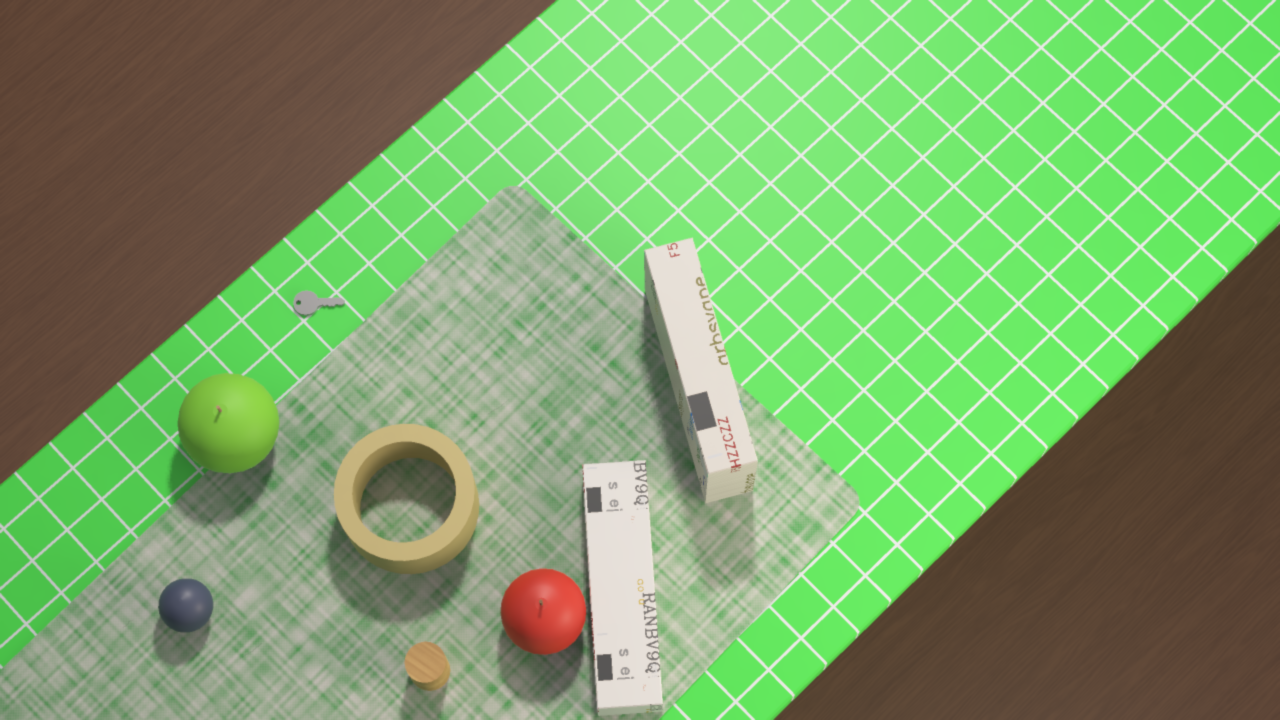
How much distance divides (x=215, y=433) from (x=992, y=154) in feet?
2.091

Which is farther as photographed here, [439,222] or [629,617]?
[439,222]

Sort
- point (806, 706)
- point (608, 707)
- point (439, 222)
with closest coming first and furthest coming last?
1. point (608, 707)
2. point (439, 222)
3. point (806, 706)

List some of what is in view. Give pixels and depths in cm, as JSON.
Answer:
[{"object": "box", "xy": [622, 588], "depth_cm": 169.6}]

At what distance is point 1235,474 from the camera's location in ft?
8.084

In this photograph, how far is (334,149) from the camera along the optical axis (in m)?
2.578

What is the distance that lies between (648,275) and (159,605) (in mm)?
431

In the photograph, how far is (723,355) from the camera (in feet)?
5.543

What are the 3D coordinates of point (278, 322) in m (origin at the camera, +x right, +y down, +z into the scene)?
(-0.278, -0.029, 1.796)

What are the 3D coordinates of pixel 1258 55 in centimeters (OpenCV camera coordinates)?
(49.1, -24.2, 185.5)

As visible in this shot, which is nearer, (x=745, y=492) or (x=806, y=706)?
(x=745, y=492)

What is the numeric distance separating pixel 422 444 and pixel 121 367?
886 mm

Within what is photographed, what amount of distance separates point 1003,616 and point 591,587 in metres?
0.840

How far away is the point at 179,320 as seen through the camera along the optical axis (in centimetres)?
252.2

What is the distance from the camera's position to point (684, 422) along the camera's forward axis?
175.0cm

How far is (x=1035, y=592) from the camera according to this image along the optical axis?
2.429 meters

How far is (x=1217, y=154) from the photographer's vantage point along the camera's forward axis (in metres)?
1.831

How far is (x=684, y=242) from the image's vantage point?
5.627ft
